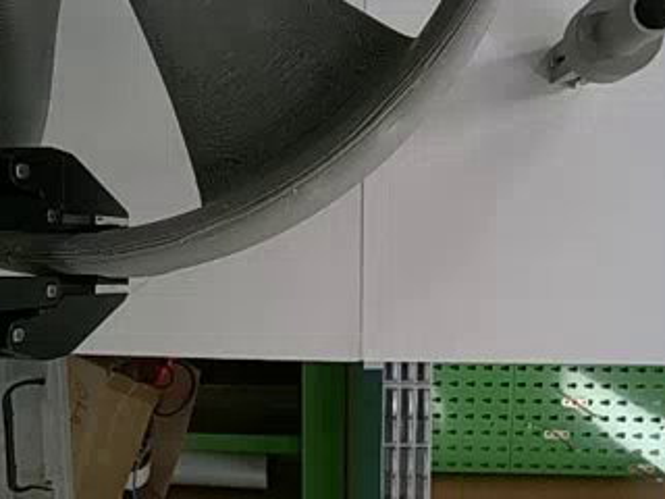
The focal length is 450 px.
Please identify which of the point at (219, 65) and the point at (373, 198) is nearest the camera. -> The point at (219, 65)
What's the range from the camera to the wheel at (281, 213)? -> 12.2 centimetres
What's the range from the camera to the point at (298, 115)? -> 13.9 centimetres
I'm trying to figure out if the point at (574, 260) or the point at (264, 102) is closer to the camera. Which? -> The point at (264, 102)
